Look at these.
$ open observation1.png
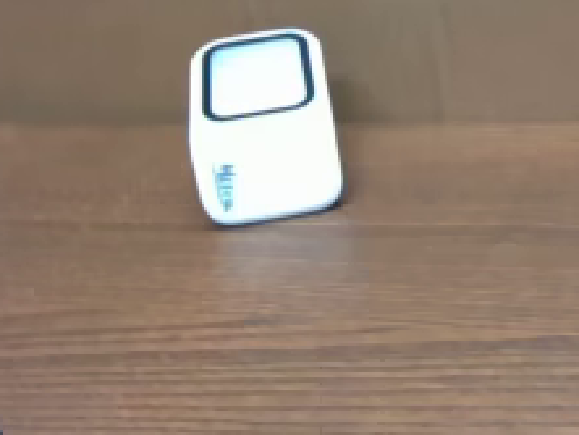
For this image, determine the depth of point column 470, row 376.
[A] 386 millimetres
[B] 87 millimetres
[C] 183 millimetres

A

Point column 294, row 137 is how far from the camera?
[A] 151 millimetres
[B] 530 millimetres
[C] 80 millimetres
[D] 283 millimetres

B

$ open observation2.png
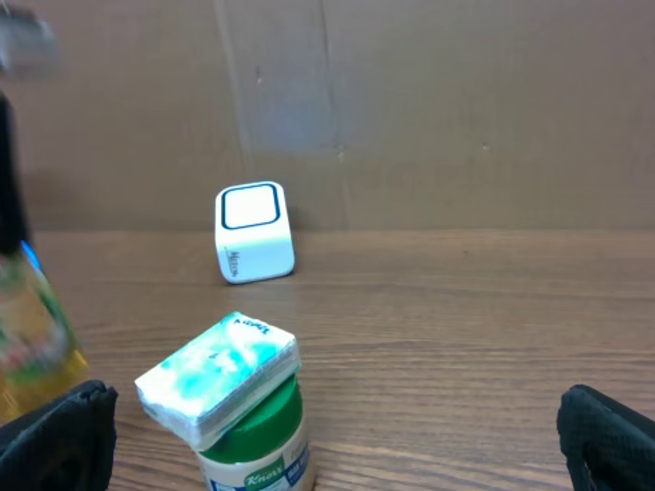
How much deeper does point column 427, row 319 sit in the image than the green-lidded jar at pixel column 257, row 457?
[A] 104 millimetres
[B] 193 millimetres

B

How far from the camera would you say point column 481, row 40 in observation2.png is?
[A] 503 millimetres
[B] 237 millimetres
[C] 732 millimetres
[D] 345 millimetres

A

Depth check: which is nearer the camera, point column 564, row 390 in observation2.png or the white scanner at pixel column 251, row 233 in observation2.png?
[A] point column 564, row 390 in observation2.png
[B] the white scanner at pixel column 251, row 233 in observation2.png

A

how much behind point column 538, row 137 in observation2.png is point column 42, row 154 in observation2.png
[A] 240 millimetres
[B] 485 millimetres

A

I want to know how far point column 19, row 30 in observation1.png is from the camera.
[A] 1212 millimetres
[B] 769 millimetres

B

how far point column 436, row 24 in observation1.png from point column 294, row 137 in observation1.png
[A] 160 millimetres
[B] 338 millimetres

A

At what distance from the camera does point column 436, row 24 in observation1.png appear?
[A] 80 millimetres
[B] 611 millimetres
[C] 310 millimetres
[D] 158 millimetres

B

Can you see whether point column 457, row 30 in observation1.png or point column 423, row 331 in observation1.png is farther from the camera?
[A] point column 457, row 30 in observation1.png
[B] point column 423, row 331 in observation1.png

A

